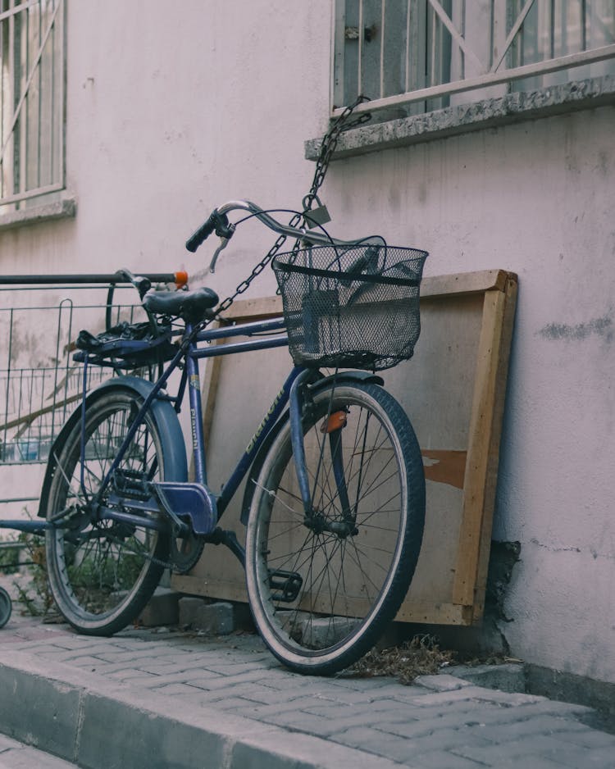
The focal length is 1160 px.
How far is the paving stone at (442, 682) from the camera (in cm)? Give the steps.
Edges: (413, 682), (471, 683)
Real size: about 18.4 cm
Size in the image = sqrt((471 - 413)^2 + (683 - 682)^2) = 58 px
Distance = focal length * real size / size in the image = 1160 * 18.4 / 58 = 368.0 cm
